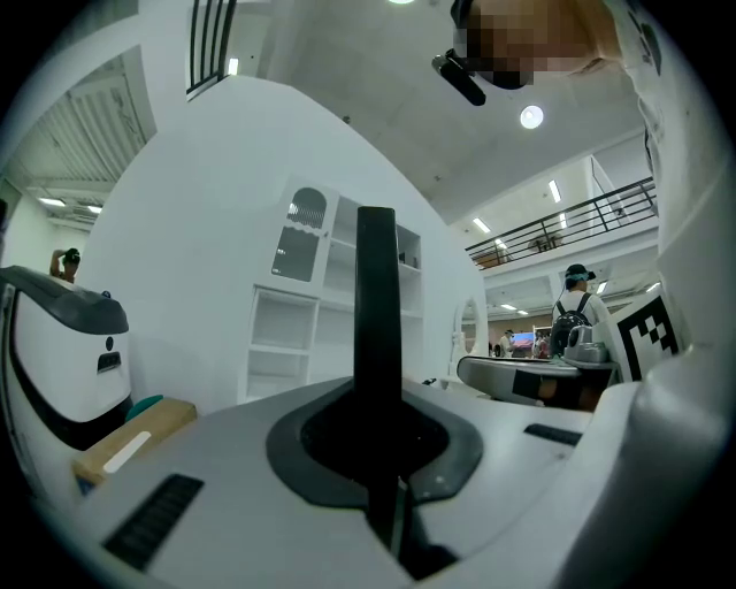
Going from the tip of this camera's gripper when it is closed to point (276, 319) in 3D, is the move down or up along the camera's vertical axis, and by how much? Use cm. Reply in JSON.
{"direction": "down", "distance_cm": 10.1}

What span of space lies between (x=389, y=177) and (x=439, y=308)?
4.782 feet

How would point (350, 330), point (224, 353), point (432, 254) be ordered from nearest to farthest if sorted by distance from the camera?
point (224, 353) < point (350, 330) < point (432, 254)

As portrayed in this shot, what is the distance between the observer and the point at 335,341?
43.54 inches

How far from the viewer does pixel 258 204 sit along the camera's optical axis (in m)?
0.950

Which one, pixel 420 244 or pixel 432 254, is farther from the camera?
pixel 432 254

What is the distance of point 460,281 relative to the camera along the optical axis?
2.035m

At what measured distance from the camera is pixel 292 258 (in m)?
0.795

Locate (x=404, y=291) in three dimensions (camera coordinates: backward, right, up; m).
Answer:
(-1.359, 0.278, 0.008)

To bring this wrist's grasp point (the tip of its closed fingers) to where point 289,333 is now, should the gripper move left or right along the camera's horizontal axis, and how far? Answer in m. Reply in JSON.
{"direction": "left", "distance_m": 0.478}

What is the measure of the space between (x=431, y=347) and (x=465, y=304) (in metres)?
0.816

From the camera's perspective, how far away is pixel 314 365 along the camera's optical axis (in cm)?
101.2

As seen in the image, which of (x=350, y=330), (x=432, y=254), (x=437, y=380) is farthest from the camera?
(x=432, y=254)

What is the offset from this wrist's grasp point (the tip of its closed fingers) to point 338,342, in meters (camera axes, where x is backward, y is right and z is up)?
(-1.007, -0.209, -0.275)

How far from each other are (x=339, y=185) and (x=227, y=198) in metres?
0.838

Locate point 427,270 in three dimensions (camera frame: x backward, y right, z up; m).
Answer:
(-1.664, 0.574, 0.215)

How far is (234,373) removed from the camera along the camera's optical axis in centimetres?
73.6

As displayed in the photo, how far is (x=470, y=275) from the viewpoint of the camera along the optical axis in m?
2.252

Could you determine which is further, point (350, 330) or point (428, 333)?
point (428, 333)

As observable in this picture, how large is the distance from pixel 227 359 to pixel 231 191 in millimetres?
1029

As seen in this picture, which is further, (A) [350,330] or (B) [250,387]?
(A) [350,330]

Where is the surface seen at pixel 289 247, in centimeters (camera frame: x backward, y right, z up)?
(-79.4, -39.1, 21.9)

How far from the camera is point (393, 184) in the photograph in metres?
1.636

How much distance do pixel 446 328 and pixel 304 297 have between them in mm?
1468

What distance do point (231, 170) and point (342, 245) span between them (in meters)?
0.979

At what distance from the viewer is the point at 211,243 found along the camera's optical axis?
0.778 meters

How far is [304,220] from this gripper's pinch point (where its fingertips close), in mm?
935
